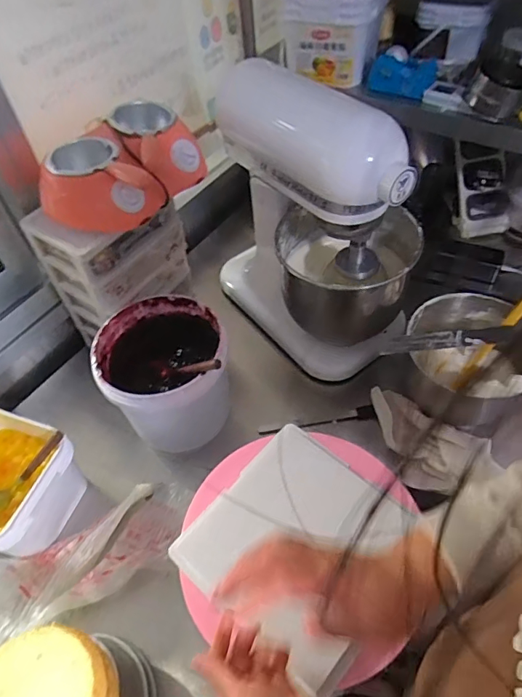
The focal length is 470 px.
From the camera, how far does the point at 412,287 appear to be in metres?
0.952

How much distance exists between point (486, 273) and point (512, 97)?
0.331 metres

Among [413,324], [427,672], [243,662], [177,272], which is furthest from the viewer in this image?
[177,272]

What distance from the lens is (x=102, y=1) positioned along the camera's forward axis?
28.99 inches

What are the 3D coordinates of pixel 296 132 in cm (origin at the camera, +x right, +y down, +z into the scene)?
(5.0, -29.7, 65.1)

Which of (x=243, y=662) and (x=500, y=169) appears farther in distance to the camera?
(x=500, y=169)

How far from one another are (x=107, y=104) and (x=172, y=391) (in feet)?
1.686

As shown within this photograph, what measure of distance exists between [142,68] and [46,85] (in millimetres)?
194

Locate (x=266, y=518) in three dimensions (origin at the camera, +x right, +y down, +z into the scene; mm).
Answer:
(7, 205, 569)

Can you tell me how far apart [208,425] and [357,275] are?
0.331m

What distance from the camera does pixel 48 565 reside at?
0.666m

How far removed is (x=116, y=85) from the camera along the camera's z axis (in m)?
0.796

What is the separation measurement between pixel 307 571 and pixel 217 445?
667 mm

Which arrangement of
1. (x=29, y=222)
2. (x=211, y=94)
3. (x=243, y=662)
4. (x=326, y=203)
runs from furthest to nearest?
(x=211, y=94) → (x=29, y=222) → (x=326, y=203) → (x=243, y=662)

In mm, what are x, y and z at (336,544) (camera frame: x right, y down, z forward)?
(89, 232, 558)

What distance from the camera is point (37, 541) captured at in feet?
2.273

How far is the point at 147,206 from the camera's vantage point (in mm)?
659

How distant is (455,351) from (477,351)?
3.2cm

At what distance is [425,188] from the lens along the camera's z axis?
100.3cm

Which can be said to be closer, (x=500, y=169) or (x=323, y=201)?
(x=323, y=201)

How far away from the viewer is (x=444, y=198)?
1.020m

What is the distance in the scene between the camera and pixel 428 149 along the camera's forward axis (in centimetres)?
94.3
